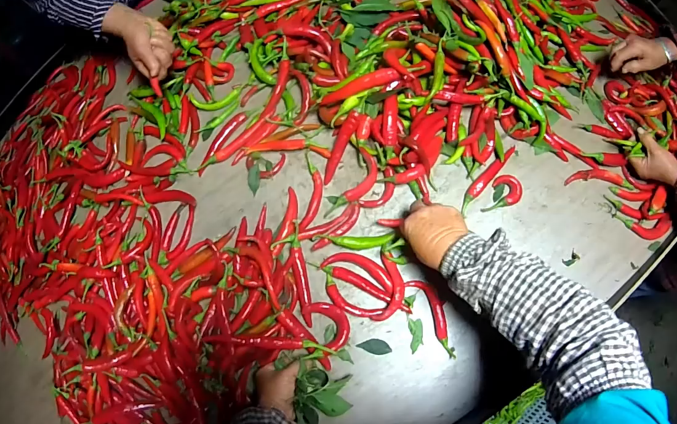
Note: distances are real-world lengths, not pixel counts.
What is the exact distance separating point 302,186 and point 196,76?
0.32 meters

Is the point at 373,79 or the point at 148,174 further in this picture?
the point at 148,174

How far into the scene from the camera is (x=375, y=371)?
54.0 cm

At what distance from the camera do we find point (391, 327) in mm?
550

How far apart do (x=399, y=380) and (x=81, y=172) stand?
723mm

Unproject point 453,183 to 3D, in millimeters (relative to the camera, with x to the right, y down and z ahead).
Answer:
(184, -49, 592)

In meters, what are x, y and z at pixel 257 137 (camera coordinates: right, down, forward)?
(-0.138, -0.129, 0.634)

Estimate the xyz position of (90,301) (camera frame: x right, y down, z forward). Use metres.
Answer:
(-0.458, 0.147, 0.571)

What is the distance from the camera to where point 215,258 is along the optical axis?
22.68 inches

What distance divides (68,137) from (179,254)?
388 millimetres

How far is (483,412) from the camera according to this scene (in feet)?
1.66

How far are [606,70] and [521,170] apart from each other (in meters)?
0.33

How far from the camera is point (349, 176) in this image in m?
0.61

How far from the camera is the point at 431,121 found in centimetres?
56.8

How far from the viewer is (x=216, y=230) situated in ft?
2.02

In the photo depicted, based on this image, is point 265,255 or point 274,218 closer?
point 265,255

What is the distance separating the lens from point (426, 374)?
52.8 cm

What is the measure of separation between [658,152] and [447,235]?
0.44m

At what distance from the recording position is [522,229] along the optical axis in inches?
22.10

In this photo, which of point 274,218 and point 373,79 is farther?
point 274,218

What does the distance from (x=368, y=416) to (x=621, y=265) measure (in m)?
0.51
